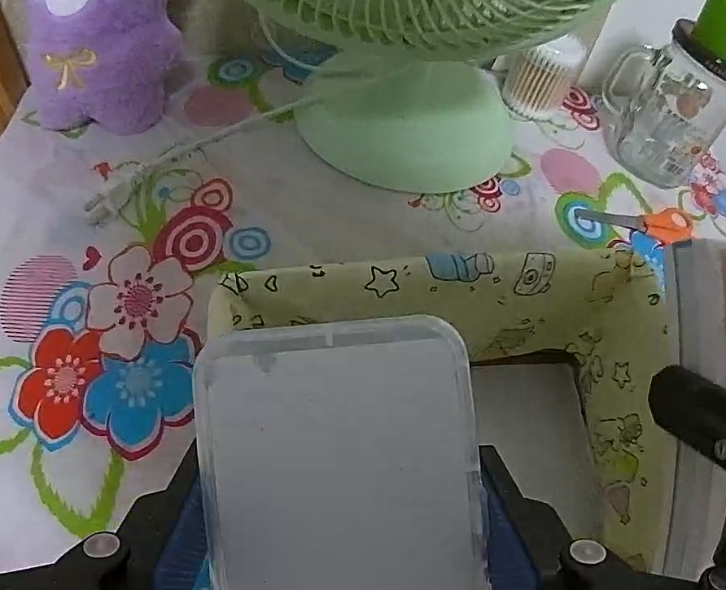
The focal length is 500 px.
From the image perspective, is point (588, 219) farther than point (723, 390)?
Yes

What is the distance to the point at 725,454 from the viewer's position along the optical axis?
93 mm

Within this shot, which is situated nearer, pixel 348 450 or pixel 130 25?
pixel 348 450

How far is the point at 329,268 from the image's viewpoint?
187 millimetres

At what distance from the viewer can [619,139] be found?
15.02 inches

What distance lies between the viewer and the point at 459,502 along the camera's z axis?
89 millimetres

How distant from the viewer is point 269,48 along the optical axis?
413mm

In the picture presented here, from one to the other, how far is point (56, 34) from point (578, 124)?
438 mm

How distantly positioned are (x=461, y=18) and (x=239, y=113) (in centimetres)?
22.7

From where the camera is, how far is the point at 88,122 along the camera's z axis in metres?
0.36

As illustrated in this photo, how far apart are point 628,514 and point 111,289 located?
31.7cm

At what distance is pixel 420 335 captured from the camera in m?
0.10

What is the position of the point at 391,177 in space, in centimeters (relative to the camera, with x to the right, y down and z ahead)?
(2.0, -8.2, 34.0)

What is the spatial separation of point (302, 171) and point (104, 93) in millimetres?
162

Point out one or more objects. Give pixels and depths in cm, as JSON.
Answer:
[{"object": "yellow-green fabric bin", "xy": [507, 282], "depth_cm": 20.2}, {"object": "translucent plastic box", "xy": [342, 502], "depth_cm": 8.9}]

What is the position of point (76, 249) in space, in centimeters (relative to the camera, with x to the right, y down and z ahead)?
(-18.9, -3.2, 29.2)

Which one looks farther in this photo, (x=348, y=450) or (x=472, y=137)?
(x=472, y=137)

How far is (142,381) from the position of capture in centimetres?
25.4
